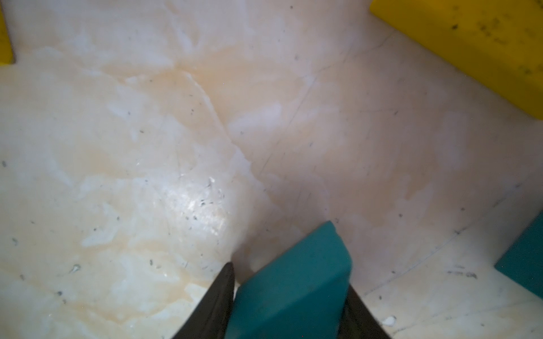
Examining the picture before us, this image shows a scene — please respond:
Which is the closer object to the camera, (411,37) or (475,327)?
(411,37)

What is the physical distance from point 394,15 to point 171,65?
0.092 meters

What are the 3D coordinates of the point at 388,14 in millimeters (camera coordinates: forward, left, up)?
(74, -45, 56)

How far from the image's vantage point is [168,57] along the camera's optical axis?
3.22 inches

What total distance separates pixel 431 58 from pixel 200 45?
0.100 m

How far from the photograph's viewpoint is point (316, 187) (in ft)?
0.301

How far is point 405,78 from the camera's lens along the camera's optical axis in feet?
0.274

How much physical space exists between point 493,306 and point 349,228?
0.302 feet

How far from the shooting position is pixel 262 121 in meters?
0.087

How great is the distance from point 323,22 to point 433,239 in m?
0.111

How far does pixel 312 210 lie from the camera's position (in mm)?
94

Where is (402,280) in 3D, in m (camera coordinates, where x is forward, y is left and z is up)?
(0.100, -0.069, -0.056)

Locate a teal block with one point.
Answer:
[293,281]

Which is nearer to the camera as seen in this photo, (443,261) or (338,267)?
(338,267)

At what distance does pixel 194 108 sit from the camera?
3.36 inches

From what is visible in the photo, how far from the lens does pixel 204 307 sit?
69mm

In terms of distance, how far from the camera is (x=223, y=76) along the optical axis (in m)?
0.083

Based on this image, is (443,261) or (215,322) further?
(443,261)
